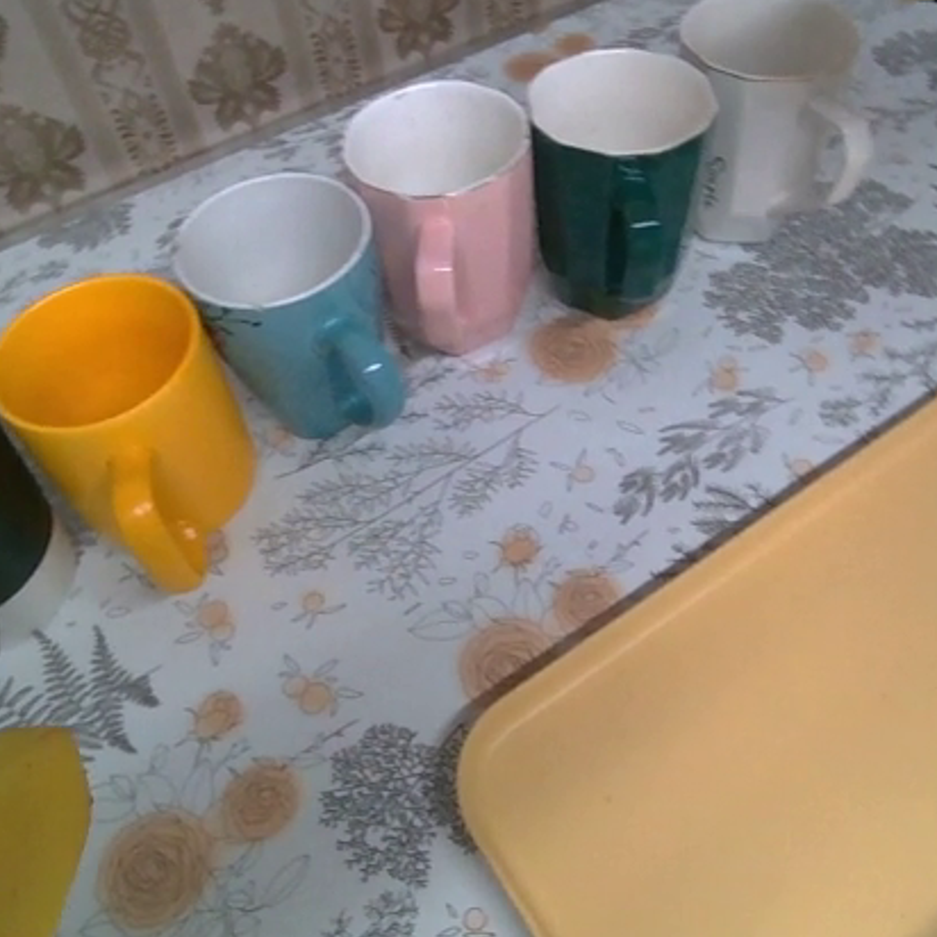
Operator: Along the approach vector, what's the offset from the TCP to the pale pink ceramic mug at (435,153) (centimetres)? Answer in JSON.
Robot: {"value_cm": 35.9}
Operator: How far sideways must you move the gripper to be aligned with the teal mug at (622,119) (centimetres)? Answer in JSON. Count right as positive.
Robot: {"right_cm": 5.3}
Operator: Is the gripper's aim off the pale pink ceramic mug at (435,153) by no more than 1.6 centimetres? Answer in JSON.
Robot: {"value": false}
